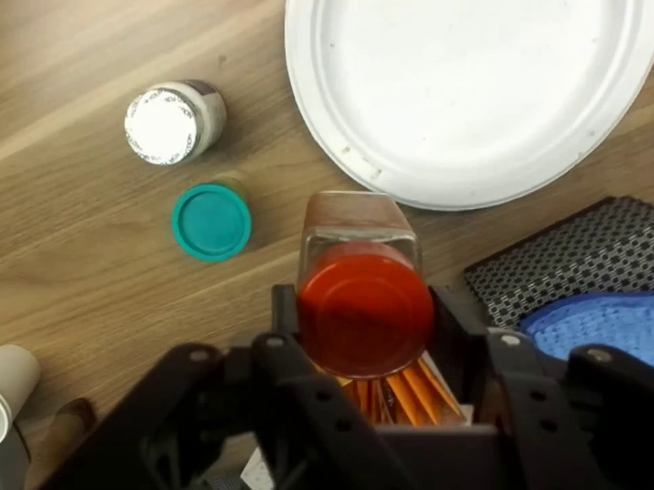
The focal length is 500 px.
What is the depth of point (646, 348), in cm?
29.0
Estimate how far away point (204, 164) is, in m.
0.36
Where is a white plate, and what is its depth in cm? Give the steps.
Pixel: (462, 94)
Edge pixels: (298, 105), (629, 105)
Span in pixels = 629 - 298 = 331 px
Physical span ≈ 20.2 cm
Depth = focal length · physical span / span in pixels = 500 · 20.2 / 331 = 30.5 cm
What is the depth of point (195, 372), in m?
0.11
